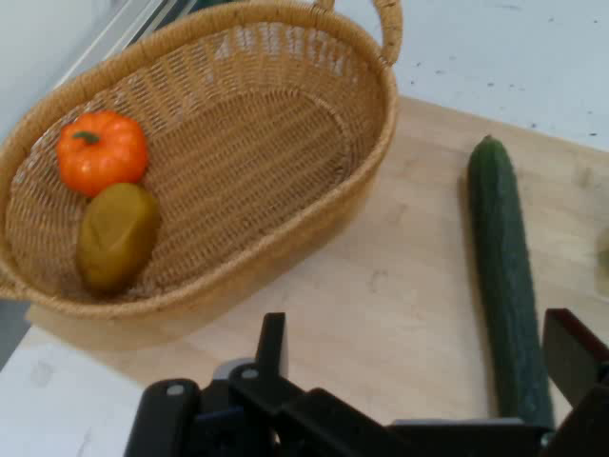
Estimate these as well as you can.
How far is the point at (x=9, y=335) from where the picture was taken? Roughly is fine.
It's about 0.50 m away.
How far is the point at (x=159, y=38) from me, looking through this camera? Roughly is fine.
Somewhere near 0.55 m.
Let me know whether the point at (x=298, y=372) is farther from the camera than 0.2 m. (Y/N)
Y
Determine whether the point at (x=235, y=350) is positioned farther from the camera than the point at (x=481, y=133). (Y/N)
N
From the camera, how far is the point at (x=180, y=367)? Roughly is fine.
0.45 m.
